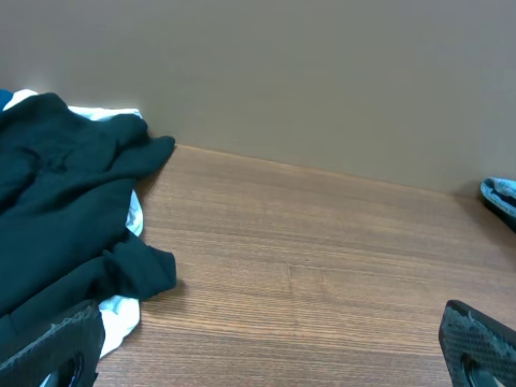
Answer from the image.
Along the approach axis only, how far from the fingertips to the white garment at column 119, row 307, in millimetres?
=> 144 millimetres
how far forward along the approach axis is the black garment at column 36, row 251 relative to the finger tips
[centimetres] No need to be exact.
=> 15 centimetres
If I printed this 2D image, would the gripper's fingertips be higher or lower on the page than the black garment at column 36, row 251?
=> lower
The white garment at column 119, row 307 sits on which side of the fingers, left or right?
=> left
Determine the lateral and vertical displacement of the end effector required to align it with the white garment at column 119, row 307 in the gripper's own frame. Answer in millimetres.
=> 127 millimetres left / 137 millimetres down
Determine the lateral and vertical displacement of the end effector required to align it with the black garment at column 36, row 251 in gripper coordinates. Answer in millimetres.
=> 184 millimetres left / 85 millimetres down
